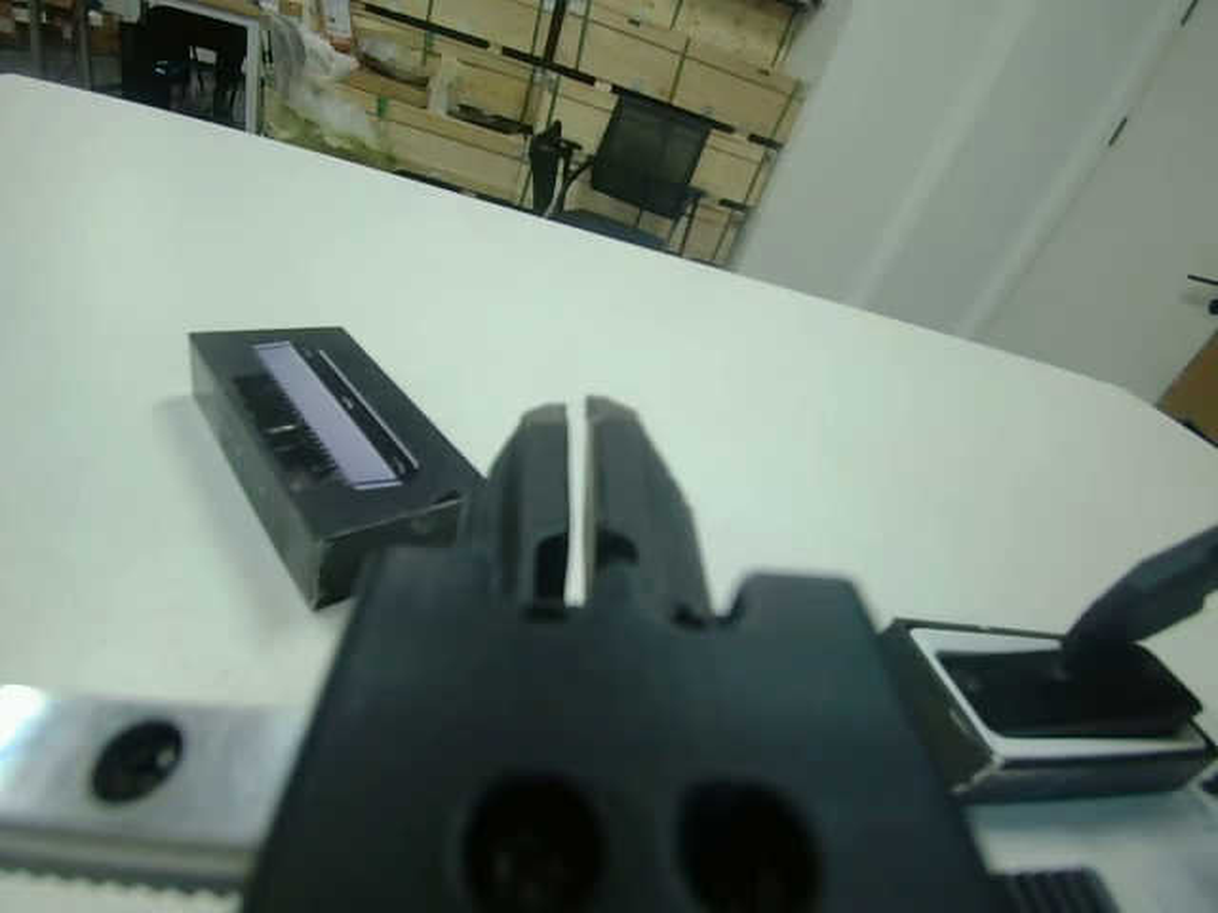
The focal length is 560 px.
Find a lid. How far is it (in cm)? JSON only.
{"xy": [326, 428], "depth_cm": 16.8}
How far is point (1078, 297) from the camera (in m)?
2.311
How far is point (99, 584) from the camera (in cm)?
13.5
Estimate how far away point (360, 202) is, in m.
0.464
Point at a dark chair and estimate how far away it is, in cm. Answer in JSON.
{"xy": [648, 160], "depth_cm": 229.7}
